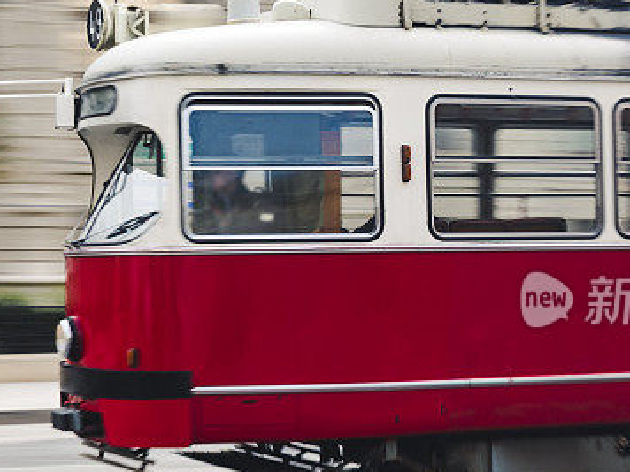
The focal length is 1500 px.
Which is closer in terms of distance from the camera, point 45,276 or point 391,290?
point 391,290

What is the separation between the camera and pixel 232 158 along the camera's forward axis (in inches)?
339

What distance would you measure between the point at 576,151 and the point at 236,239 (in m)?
2.27

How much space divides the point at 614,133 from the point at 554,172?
51 cm

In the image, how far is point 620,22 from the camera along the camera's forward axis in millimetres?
9853

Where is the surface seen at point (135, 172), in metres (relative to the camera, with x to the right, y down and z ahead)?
(-1.05, -0.37, 8.74)

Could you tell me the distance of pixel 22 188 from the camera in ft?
89.7

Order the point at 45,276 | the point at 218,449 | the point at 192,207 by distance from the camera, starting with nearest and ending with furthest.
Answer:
1. the point at 192,207
2. the point at 218,449
3. the point at 45,276

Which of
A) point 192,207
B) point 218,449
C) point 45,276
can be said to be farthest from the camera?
point 45,276

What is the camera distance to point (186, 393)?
844 centimetres

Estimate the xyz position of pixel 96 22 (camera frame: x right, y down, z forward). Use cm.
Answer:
(-140, -137, 958)

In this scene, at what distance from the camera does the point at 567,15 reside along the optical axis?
31.8 feet

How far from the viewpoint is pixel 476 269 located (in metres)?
9.09

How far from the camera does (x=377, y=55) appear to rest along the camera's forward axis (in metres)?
8.97

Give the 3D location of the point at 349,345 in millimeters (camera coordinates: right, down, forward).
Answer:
(200, 640, 8753)

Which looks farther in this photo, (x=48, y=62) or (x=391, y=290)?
(x=48, y=62)

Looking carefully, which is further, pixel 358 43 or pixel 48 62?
pixel 48 62

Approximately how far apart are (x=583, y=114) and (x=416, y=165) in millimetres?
1205

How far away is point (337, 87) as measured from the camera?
883 centimetres

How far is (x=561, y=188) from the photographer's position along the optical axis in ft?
30.7

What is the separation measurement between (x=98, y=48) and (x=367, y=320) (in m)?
2.56

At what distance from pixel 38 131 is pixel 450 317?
65.1ft

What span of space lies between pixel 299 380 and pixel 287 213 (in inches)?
38.3
